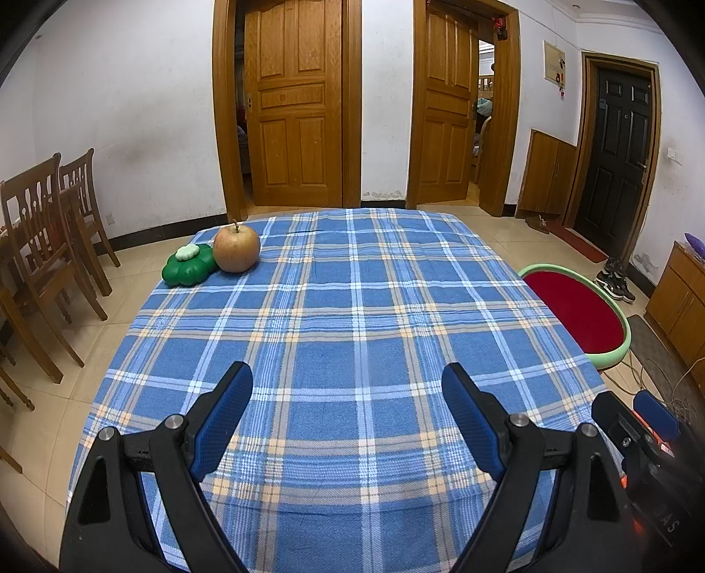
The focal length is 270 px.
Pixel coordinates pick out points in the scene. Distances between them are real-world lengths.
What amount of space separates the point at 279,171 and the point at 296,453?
2.19m

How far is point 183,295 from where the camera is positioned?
31.5 cm

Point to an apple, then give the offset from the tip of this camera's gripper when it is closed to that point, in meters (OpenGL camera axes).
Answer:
(237, 248), offset (-0.143, 0.090, -0.196)

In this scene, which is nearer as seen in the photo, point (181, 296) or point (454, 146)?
point (181, 296)

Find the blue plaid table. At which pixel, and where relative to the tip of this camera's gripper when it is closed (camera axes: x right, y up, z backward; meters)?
(353, 335), offset (0.005, -0.009, -0.134)

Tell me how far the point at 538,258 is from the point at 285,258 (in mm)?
1826

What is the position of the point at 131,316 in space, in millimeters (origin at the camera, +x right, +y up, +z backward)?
(-1161, -135, -1100)

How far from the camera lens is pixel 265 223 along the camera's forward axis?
1.586ft

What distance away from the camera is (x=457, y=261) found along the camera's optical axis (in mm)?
385

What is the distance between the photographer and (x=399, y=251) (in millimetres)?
405

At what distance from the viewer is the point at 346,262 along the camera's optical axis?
377 millimetres

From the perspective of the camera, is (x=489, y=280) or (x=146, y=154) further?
(x=146, y=154)

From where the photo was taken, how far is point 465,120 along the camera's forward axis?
1943 millimetres

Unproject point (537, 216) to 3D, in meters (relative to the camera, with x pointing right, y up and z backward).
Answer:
(1.812, 0.716, -2.065)

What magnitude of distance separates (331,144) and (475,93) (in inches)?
59.33

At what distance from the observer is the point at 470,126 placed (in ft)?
6.56

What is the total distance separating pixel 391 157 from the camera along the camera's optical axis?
1.73 m

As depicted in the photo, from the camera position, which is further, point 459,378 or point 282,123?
point 282,123

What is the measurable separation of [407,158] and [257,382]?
191.7 cm
